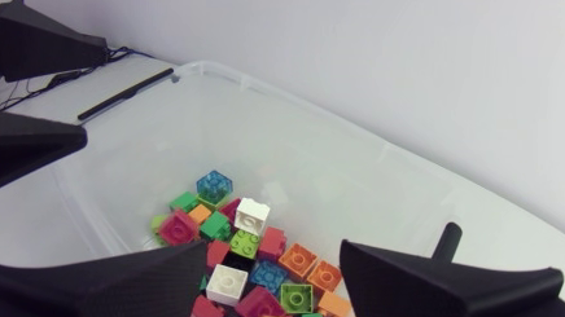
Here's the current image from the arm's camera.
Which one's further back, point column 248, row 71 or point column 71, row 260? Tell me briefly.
My answer is point column 248, row 71.

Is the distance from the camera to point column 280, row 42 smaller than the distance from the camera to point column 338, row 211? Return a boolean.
False

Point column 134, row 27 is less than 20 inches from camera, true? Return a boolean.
False

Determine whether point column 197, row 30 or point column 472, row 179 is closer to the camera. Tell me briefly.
Closer: point column 472, row 179

